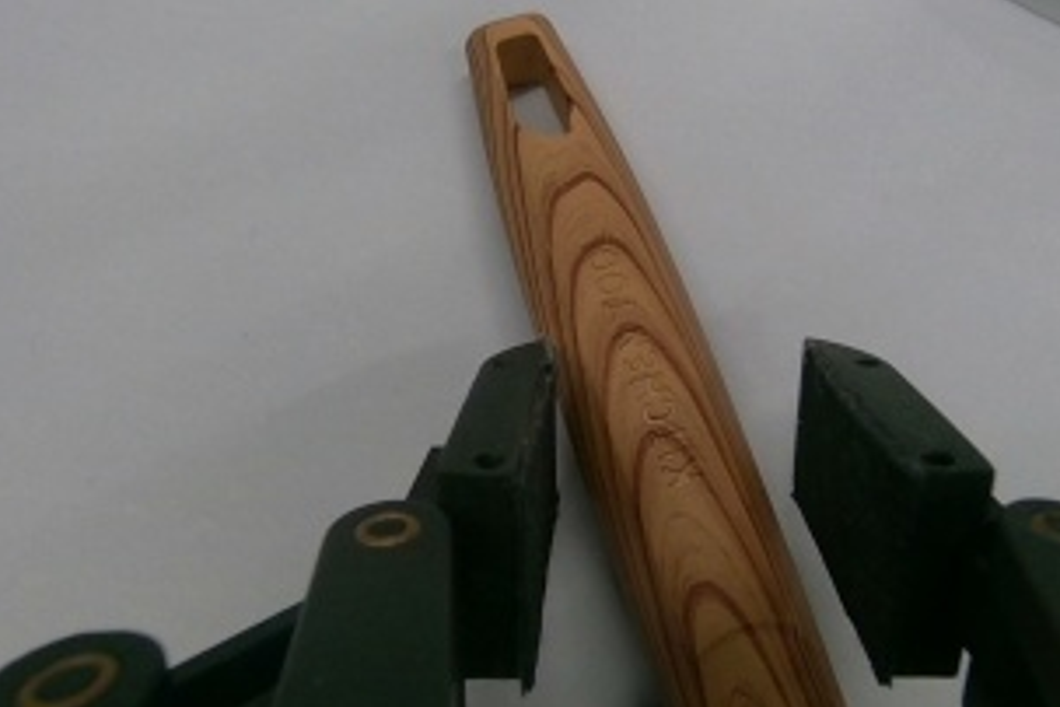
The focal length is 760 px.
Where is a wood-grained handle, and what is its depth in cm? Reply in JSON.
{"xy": [673, 477], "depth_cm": 9.7}
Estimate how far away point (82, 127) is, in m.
0.134
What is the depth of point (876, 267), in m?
0.128
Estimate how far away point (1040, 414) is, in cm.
12.1
